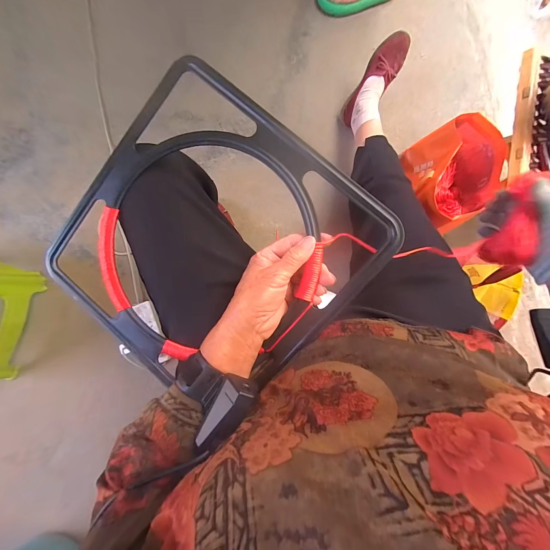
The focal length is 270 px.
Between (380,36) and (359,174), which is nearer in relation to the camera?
(359,174)

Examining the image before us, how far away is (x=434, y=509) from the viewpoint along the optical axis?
135 millimetres

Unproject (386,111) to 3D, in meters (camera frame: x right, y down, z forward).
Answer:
(0.362, -0.531, 0.873)

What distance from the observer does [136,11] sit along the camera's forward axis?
3.013 feet

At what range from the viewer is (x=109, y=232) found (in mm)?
340

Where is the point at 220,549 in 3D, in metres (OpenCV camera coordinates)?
(-0.031, 0.154, 0.151)

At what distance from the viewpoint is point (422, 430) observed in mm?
167

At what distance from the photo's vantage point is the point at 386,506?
13.7 centimetres

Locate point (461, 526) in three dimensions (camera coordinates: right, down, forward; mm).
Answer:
(89, 120, 128)

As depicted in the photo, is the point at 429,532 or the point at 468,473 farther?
the point at 468,473

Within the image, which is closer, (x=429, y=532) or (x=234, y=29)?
(x=429, y=532)

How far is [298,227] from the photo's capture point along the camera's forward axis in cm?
85.1

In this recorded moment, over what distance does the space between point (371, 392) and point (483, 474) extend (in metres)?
0.079

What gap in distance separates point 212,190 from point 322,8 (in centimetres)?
93.3

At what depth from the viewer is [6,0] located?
0.964m

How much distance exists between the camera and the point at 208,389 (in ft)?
0.889

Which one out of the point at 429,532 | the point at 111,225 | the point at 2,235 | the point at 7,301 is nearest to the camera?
the point at 429,532

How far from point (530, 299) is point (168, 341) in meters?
0.656

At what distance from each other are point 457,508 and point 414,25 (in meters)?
1.281

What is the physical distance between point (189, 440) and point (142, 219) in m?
0.264

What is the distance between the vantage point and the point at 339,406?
20.5 centimetres

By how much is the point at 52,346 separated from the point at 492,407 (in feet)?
4.218

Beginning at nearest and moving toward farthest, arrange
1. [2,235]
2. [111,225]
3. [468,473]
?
[468,473] → [111,225] → [2,235]
